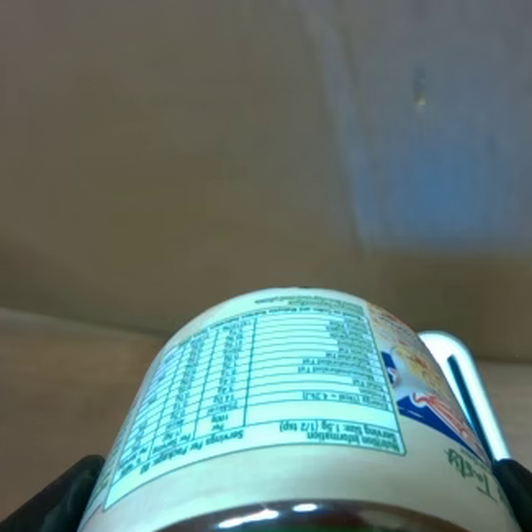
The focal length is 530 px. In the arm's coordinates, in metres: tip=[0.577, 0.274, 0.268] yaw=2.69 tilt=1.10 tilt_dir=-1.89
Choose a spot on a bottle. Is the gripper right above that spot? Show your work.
Bottle: at (297, 475)
Going straight down, the gripper lands at: (315, 487)
Gap right in the image ≈ 0.005 m (as if seen from straight overhead; perspective puts the point's pixel left of the landing spot)
Gap up in the image ≈ -0.009 m (as if seen from straight overhead; perspective puts the point's pixel above the landing spot)
Image right, in the arm's axes = (cos(yaw), sin(yaw)) = (cos(2.69), sin(2.69)) = (-0.900, 0.436)
Image up, in the arm's axes = (-sin(yaw), cos(yaw)) = (-0.436, -0.900)
Move = gap right × image right + gap up × image up = 0.005 × (-0.900, 0.436) + (-0.009) × (-0.436, -0.900) = (-0.001, 0.010) m
New position = tip + move = (0.577, 0.274) + (-0.001, 0.010) = (0.576, 0.284) m
Length of the move = √((-0.001)² + 0.010²) = 0.010 m
Lined up (within 0.02 m)? 0.010 < 0.02, so yes
